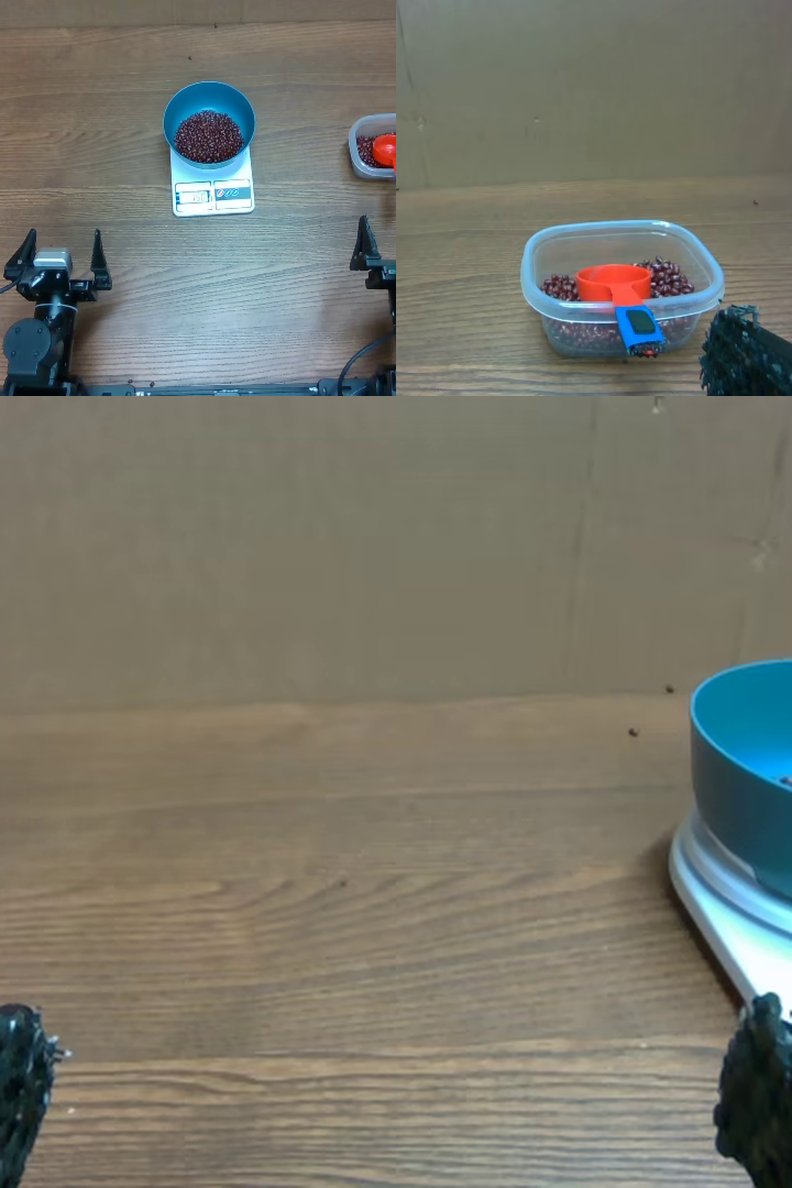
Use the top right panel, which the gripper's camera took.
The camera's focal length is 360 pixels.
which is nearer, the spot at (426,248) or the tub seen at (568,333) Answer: the tub seen at (568,333)
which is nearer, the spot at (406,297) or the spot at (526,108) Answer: the spot at (406,297)
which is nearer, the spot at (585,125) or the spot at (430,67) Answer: the spot at (430,67)
